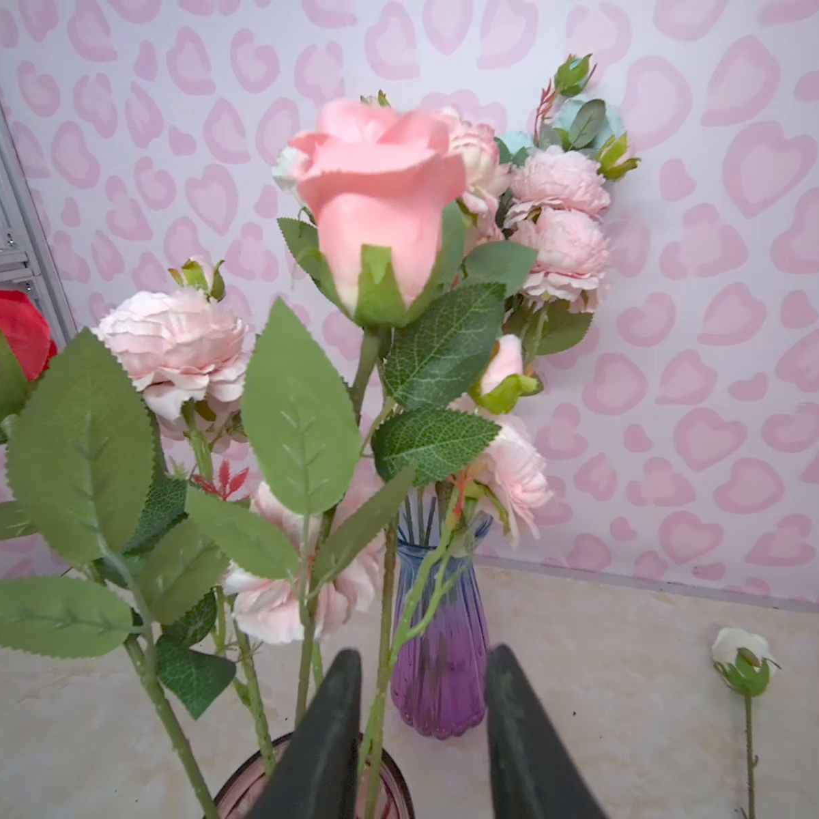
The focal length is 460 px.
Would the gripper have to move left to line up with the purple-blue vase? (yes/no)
No

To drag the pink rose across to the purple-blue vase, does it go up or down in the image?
Down

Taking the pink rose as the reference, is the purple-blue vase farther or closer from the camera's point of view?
Farther

